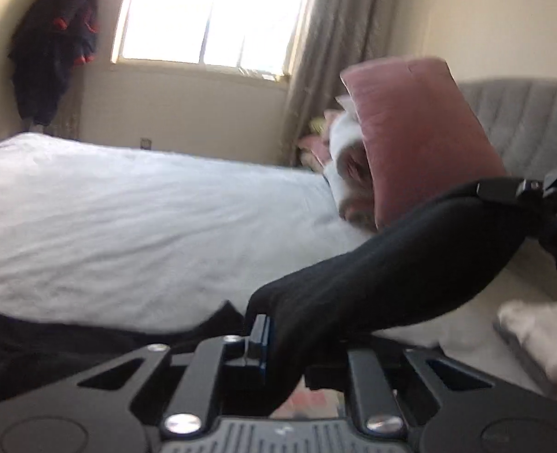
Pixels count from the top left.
Let me check the distance from the bed near (126,217) to the point at (133,101). Give it in meters. A rough figure will do.
Answer:
1.94
Estimate how far from the lens the point at (133,101) is. Give it in meters. A rough figure will do.
Answer:
2.29
Estimate the camera's range to the bed near (126,217). Give it in meters. A rough figure will do.
Answer:
0.73
Which would the camera see as farther away: the point at (104,78) or the point at (41,194)?
Answer:
point at (104,78)
The point at (437,168) is how far from the camera? Give it in meters. A rough figure will do.
Answer:
0.79
Which object lies further away from the lens, the point at (534,256) or the point at (437,68)?
Answer:
point at (437,68)
